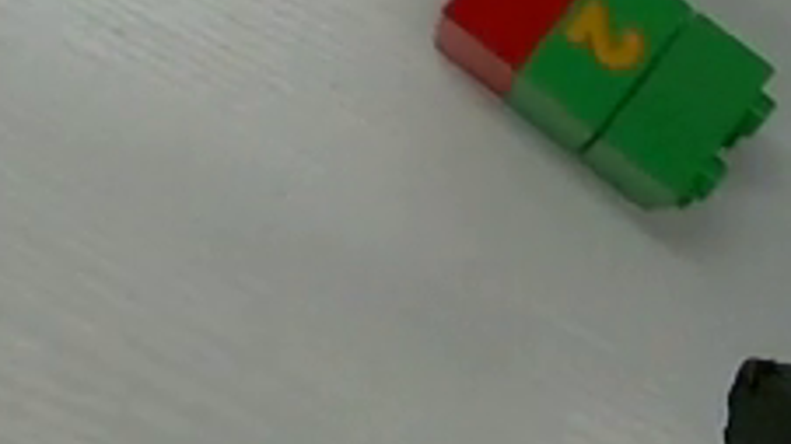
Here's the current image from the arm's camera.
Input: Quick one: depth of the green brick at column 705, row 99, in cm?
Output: 26.2 cm.
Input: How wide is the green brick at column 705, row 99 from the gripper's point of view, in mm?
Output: 20 mm.
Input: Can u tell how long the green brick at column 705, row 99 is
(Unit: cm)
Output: 3.6 cm.
